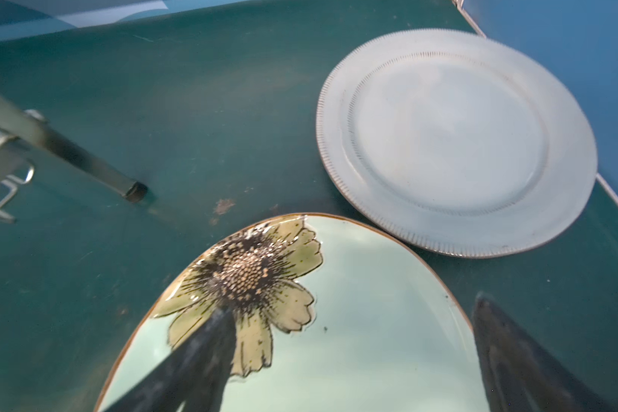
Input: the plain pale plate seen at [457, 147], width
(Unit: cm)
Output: roughly 22.1 cm
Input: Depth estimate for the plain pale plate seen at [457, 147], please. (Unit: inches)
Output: roughly 8.7 in
